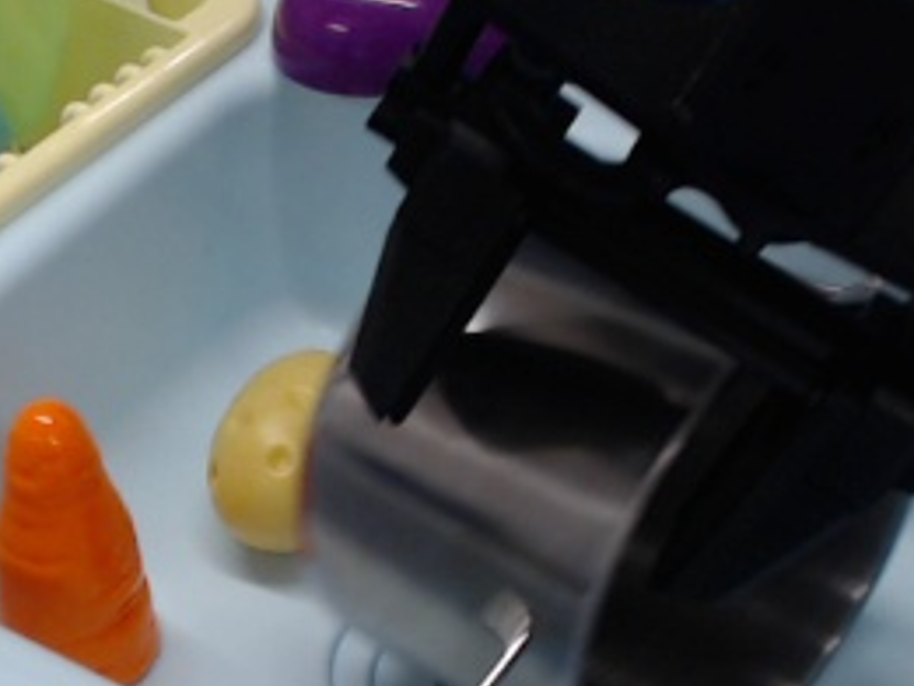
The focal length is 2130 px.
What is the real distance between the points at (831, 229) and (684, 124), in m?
0.024
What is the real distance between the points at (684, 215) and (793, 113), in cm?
3.2
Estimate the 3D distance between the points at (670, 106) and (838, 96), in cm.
2.3
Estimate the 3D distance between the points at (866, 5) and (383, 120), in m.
0.069
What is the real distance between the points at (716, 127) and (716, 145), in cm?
0.2
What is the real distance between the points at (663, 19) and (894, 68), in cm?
4.3
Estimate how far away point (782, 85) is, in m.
0.268
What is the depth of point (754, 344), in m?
0.300
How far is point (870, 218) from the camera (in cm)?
27.6
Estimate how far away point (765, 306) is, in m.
0.296
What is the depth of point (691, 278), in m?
0.297
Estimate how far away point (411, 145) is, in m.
0.301
